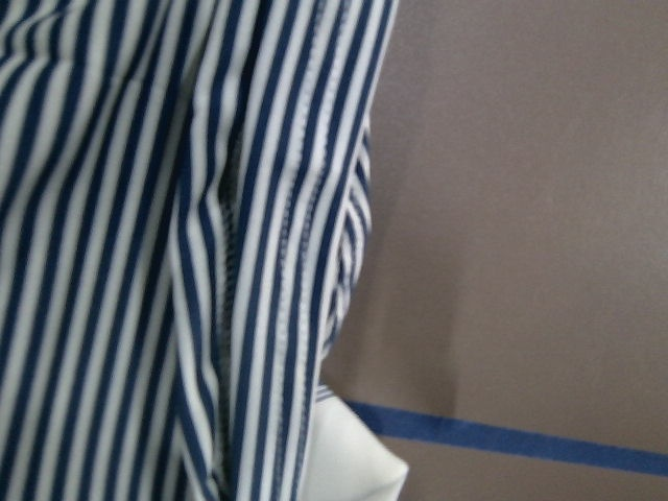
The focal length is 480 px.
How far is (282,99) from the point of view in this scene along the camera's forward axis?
0.128 meters

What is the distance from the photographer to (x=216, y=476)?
0.420 feet

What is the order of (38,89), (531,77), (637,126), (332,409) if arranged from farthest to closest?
(637,126)
(531,77)
(332,409)
(38,89)

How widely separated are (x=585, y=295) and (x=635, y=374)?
0.046 metres

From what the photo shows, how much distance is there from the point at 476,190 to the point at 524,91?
39mm

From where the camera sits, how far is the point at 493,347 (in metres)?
0.171

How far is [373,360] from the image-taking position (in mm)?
156

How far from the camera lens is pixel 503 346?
173 mm

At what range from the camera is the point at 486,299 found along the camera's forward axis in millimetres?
168

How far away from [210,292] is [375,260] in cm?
5.3

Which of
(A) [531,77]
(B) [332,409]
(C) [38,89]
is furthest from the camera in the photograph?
(A) [531,77]

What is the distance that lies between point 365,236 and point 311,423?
57mm

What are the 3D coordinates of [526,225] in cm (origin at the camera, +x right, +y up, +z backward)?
(6.8, 0.8, -17.1)

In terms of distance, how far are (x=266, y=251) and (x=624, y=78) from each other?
153mm

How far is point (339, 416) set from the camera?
0.142 meters

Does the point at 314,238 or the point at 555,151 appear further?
the point at 555,151

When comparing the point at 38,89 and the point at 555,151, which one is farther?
the point at 555,151

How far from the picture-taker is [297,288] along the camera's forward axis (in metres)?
0.131

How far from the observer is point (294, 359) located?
5.11 inches

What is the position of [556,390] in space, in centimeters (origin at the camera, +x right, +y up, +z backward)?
(8.5, -5.4, -18.4)

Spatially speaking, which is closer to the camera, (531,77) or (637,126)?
(531,77)

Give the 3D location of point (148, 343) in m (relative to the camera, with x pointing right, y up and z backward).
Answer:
(-0.050, -0.025, -0.129)

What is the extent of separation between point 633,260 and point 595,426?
0.068 m
